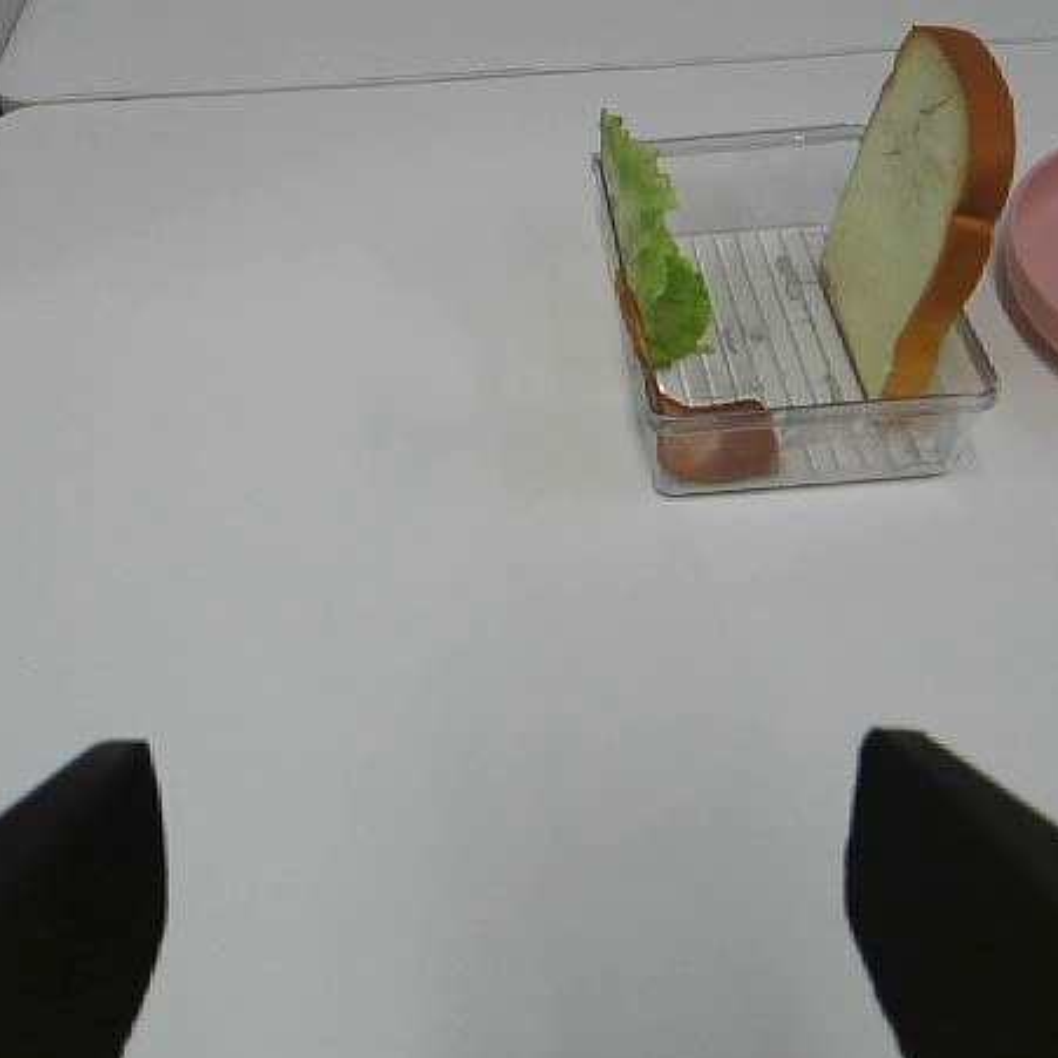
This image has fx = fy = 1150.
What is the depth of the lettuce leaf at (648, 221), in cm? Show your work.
True span: about 11.0 cm
Opposite edges: (620, 118), (686, 353)
Span in pixels = sqrt((686 - 620)^2 + (353 - 118)^2) = 244 px
Depth = focal length * true span / span in pixels = 1150 * 11.0 / 244 = 51.8 cm
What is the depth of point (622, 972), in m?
0.35
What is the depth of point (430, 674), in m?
0.42
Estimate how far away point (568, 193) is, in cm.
61.3
